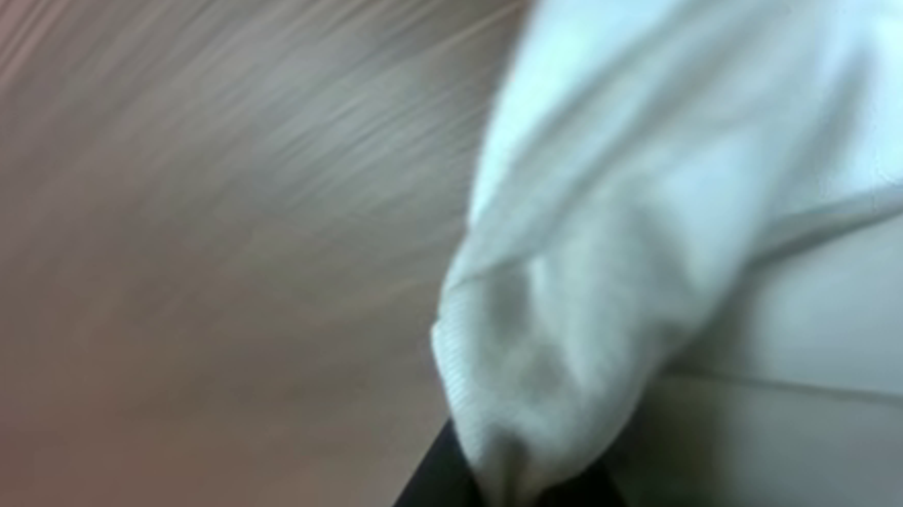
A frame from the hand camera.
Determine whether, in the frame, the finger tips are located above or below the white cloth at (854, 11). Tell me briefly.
The finger tips appear below the white cloth at (854, 11) in the frame.
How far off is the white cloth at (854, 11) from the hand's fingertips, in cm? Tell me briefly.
7.0 cm.
